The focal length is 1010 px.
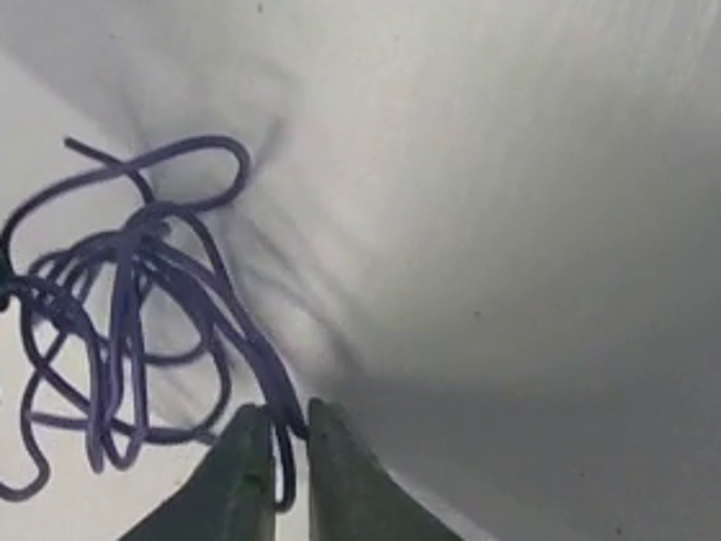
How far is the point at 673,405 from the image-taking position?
11.9 centimetres

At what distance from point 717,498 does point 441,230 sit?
0.157ft

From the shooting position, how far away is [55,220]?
195 millimetres

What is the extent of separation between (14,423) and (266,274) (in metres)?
0.09

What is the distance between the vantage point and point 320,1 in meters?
0.14

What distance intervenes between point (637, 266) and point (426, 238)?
30 millimetres

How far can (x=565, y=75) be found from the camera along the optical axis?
0.401ft

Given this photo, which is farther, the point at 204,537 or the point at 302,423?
the point at 302,423

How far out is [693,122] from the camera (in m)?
0.11

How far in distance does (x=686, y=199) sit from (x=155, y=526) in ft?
0.22

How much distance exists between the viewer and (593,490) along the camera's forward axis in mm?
128

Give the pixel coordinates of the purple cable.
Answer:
(117, 315)

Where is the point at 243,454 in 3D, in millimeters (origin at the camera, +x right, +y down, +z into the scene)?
(-14, 22, 118)

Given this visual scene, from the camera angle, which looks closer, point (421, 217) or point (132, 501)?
point (421, 217)

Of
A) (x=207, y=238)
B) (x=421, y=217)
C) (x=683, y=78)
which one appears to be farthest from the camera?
(x=207, y=238)

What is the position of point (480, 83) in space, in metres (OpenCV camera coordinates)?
(0.015, -0.024, 0.130)

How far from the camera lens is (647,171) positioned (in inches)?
4.61

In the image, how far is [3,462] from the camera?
0.22 m
